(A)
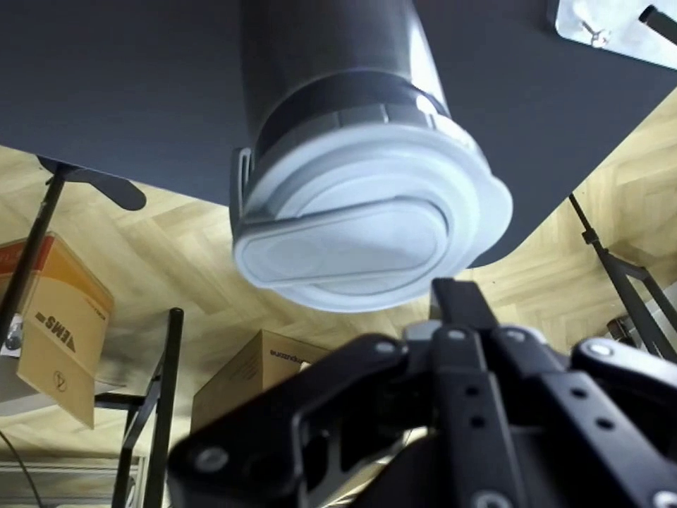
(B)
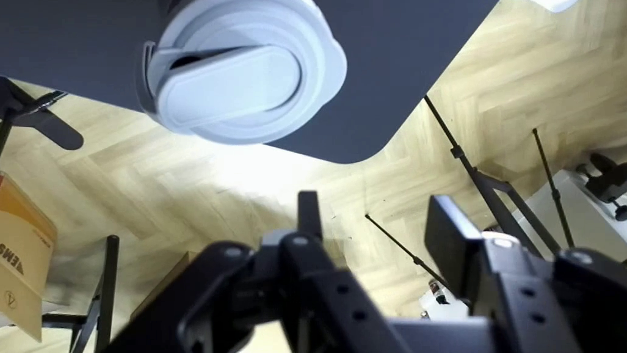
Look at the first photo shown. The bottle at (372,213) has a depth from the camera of 0.165 m.
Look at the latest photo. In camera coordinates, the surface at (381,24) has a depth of 0.475 m.
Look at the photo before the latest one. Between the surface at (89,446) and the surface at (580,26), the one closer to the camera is the surface at (580,26).
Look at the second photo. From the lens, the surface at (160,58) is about 0.200 m away.
